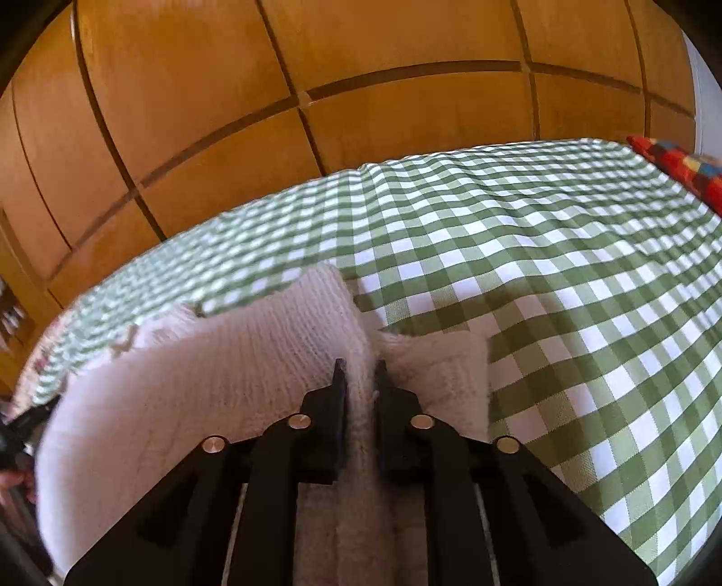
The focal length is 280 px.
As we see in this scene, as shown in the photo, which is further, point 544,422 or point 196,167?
point 196,167

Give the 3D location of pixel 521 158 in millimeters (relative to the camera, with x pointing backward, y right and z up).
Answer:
(-279, 205, 183)

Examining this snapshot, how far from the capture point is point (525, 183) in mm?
233

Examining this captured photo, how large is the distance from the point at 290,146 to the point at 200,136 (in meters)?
0.17

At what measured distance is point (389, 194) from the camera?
0.875 feet

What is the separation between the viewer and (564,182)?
0.22 m

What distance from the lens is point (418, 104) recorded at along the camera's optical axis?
1.120ft

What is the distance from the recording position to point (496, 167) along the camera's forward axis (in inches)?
10.60

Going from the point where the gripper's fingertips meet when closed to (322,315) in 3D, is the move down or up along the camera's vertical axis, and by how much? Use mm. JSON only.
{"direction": "up", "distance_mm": 29}

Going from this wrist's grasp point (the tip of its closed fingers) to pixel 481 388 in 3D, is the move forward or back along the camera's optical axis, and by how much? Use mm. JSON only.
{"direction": "back", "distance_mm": 27}

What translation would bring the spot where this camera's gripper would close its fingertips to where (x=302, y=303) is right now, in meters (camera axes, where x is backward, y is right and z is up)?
(-0.030, -0.035, 0.036)

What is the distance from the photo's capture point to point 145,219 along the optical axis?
442mm

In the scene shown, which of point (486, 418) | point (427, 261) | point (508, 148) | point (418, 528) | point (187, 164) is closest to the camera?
point (418, 528)

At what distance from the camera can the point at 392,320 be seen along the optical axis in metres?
0.15

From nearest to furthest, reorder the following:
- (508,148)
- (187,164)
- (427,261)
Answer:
(427,261) < (508,148) < (187,164)

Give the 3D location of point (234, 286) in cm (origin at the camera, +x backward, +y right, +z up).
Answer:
(-22.9, -11.2, 1.4)

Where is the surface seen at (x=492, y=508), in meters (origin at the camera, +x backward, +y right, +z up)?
(-0.053, 0.035, -0.055)

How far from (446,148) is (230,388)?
447mm

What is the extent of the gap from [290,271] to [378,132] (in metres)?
0.30

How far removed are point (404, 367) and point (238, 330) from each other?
106 mm

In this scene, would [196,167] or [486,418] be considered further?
[196,167]

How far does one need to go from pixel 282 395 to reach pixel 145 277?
392mm

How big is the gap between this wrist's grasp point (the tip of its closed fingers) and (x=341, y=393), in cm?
3.5

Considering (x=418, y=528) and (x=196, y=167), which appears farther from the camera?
(x=196, y=167)

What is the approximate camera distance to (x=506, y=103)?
1.066 feet

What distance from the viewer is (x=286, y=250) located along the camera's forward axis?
24.3 centimetres
